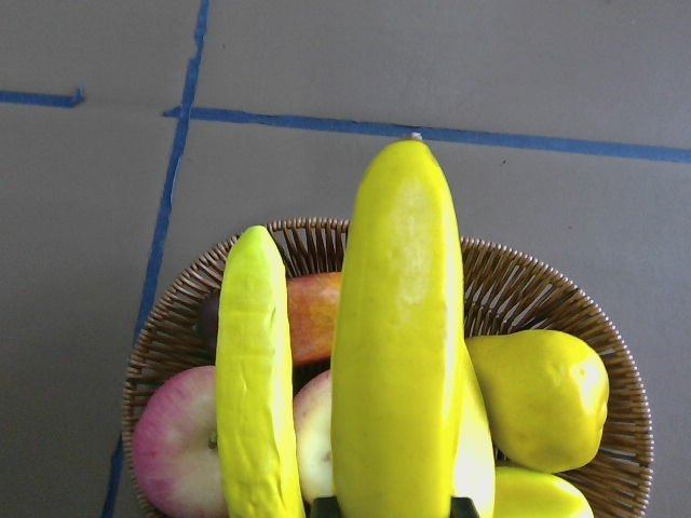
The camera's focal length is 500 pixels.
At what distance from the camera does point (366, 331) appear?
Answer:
12.4 centimeters
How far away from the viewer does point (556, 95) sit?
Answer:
36.6 centimeters
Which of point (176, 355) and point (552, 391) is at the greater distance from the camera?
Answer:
point (176, 355)
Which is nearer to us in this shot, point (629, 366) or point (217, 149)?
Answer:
point (629, 366)
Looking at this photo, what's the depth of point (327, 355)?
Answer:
29.8 centimeters
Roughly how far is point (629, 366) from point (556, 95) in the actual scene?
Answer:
19.8 centimeters
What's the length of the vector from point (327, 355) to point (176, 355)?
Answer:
10.6 centimeters
